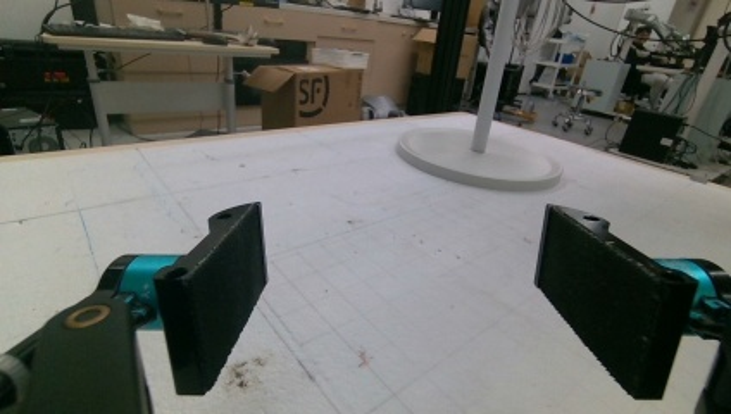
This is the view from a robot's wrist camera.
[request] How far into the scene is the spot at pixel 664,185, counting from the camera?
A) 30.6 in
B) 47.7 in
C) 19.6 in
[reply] C
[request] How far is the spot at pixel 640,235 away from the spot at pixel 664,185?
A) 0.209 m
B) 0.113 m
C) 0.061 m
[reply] A
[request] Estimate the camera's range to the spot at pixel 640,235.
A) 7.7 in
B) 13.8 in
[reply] B
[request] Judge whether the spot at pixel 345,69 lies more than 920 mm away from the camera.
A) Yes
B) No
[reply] A
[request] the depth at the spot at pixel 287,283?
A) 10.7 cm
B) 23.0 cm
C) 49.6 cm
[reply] B
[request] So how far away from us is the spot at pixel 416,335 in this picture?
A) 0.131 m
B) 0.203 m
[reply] B
